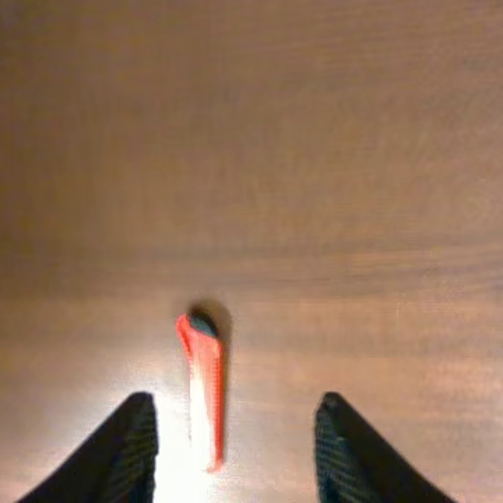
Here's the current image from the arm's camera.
my fingertips and the red marker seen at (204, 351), less than 20 centimetres apart? Yes or no?
=> No.
